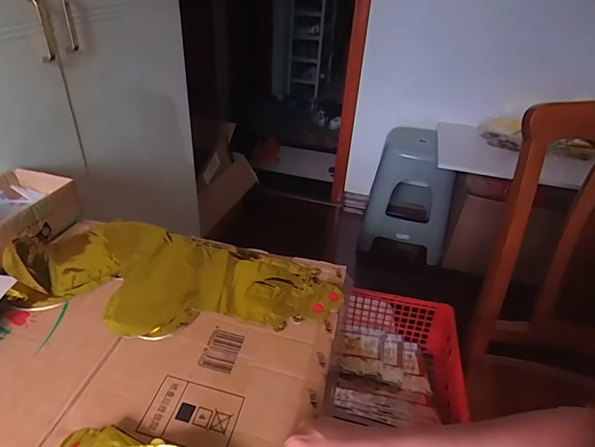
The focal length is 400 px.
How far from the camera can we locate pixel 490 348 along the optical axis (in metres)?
0.967

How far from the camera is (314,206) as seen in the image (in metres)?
2.485

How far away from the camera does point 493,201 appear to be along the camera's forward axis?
1.918 meters

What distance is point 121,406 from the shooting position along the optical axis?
39.6 cm

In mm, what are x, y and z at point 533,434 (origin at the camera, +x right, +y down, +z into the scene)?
(191, 171, 335)

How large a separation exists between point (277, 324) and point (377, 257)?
1.759 meters

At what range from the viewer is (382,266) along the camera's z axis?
224.4 cm

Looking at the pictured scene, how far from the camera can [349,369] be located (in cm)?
87.7

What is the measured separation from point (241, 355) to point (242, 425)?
0.274 ft

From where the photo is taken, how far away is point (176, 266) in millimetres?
574

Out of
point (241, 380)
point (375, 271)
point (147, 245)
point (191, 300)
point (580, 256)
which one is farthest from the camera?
point (375, 271)

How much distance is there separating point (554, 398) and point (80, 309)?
1.049 meters

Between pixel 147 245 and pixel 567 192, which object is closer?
pixel 147 245

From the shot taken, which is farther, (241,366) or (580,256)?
(580,256)

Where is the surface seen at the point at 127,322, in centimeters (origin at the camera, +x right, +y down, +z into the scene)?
(-21.2, 12.3, 47.9)

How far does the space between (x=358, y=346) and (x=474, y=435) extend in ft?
2.100

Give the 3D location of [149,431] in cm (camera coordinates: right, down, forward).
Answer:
(-14.5, 20.3, 37.9)

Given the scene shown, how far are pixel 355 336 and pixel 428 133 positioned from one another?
5.403ft

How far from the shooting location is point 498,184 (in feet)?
5.978

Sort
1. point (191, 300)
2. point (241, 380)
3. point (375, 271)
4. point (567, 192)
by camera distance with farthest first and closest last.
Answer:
point (375, 271), point (567, 192), point (191, 300), point (241, 380)

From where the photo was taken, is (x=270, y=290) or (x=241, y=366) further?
(x=270, y=290)

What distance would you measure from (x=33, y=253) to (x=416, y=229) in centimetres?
173.3

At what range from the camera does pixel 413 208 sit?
2581 millimetres
